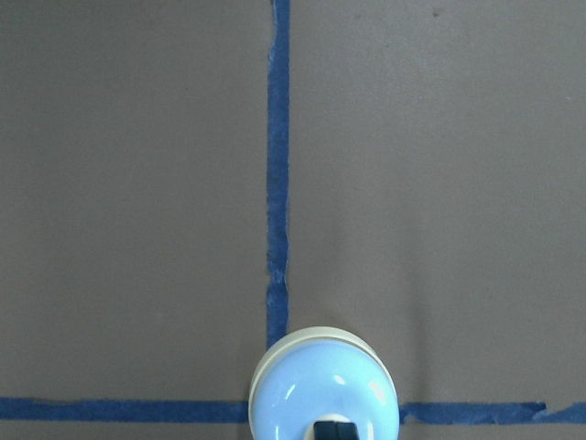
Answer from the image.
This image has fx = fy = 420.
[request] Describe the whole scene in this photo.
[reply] A plain grey-brown surface is marked with strips of dark blue tape, one running vertically and others running across near the bottom. A glossy light blue object with a pale rim, which looks like a bell, sits where the strips meet. Most of the surface is otherwise bare.
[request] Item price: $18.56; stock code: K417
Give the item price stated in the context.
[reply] $18.56
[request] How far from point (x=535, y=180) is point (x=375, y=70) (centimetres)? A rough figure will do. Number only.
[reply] 9
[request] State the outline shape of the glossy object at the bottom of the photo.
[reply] Its outline is round.
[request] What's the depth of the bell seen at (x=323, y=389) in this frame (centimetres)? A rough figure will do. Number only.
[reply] 16
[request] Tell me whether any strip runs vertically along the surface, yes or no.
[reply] Yes, a strip runs vertically along the surface.
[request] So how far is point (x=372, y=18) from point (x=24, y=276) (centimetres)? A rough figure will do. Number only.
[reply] 20
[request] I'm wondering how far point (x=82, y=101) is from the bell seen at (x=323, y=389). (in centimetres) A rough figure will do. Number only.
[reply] 16
